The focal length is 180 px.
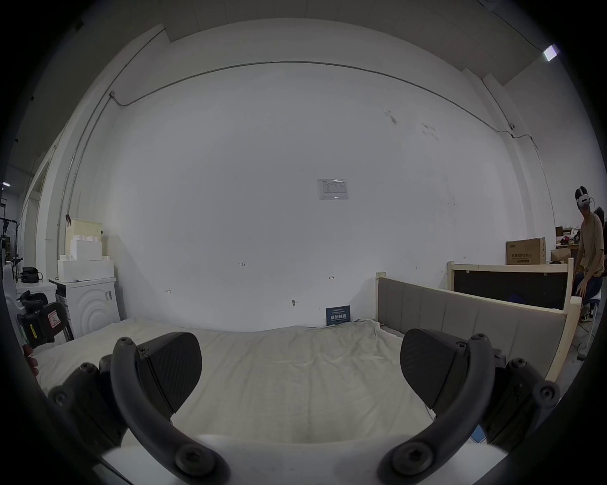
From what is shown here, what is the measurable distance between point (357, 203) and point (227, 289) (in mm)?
1133

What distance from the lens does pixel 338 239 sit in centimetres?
125.6

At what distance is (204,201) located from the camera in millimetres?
1192

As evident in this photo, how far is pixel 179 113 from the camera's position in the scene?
47.90 inches

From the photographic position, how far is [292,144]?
1.28 meters

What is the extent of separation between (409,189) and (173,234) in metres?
1.97

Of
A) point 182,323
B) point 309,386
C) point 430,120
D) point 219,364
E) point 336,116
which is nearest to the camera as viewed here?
point 309,386

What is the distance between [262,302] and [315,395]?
785 mm

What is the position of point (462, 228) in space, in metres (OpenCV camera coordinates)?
(1.629, -0.146, 1.376)

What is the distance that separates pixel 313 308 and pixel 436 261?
116.7 centimetres

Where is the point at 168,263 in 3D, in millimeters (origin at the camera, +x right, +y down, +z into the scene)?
(-1046, 162, 1134)

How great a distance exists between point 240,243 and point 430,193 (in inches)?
66.65

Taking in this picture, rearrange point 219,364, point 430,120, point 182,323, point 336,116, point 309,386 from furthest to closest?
point 430,120
point 336,116
point 182,323
point 219,364
point 309,386

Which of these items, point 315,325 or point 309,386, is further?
point 315,325

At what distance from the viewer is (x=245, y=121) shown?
1262 mm

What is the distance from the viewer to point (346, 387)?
500mm

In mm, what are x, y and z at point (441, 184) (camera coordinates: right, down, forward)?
(1368, -578, 1385)

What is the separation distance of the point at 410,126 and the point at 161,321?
2986mm

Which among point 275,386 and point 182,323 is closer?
point 275,386

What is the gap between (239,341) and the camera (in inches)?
36.77

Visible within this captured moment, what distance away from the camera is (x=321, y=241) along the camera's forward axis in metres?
1.25

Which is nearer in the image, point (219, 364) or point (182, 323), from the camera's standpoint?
point (219, 364)

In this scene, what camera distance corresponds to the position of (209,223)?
46.66 inches
